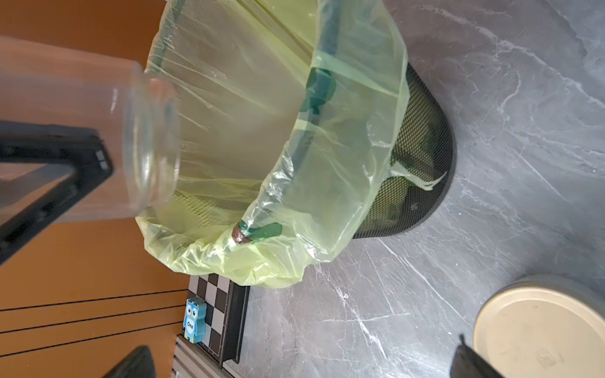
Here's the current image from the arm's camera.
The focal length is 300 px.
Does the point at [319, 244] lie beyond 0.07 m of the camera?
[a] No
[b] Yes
b
